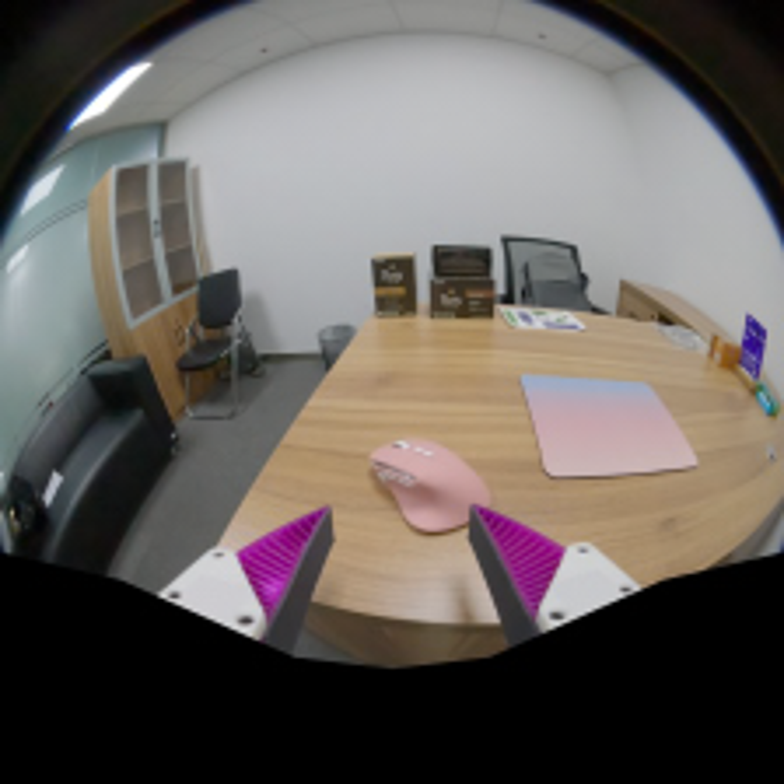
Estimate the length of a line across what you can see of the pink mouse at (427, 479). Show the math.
Actual span: about 6.6 cm
Endpoints: (400, 507), (452, 455)
Span in the image = sqrt((452 - 400)^2 + (507 - 455)^2) = 74 px
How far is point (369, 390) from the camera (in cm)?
44.5
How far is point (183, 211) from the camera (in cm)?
150.1
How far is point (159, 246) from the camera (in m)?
1.345
